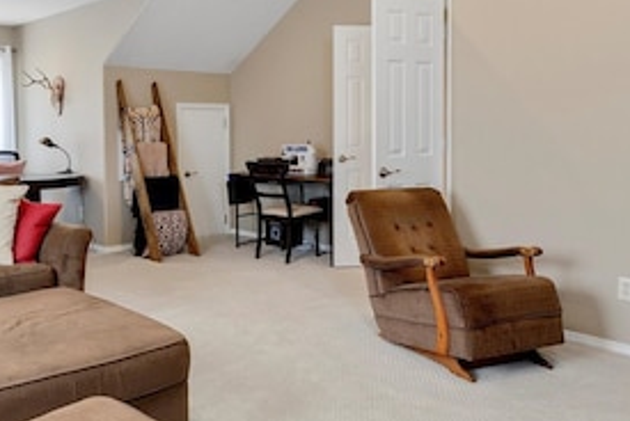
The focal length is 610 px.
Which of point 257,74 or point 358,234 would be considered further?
point 257,74

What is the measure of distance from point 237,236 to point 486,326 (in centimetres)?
327

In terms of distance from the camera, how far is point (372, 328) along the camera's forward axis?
12.9 feet

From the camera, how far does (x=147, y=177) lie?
18.4 ft

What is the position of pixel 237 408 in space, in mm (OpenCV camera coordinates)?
(-367, 838, 2791)

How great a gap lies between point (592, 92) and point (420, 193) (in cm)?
108

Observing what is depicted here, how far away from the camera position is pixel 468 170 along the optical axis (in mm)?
4147

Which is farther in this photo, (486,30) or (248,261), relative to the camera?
(248,261)

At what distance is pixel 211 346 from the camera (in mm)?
3478

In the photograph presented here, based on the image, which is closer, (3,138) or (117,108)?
(117,108)

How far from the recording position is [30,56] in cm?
638

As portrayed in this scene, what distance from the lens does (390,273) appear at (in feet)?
11.6

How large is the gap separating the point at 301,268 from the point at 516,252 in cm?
205

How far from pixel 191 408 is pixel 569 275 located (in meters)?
2.29

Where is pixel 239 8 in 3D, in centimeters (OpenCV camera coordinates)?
(-73, -194, 560)

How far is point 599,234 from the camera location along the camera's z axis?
3.77 metres

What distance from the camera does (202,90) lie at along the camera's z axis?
20.5 ft

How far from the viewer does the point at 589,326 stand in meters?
3.88

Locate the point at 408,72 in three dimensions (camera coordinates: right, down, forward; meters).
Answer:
(0.60, -0.97, 4.28)

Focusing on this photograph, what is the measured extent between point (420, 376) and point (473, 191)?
4.41 ft

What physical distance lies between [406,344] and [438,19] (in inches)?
86.2

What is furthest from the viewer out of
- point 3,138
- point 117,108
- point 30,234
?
point 3,138

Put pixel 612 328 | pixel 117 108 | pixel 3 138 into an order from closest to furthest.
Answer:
pixel 612 328
pixel 117 108
pixel 3 138
